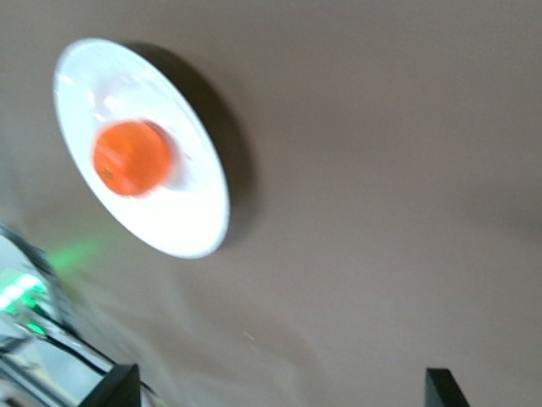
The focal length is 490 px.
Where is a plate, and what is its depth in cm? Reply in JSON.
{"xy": [187, 216], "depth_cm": 48.9}
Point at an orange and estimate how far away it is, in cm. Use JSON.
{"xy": [132, 157], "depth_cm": 42.9}
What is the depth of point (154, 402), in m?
0.877
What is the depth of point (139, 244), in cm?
60.7
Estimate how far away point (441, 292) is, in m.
0.380
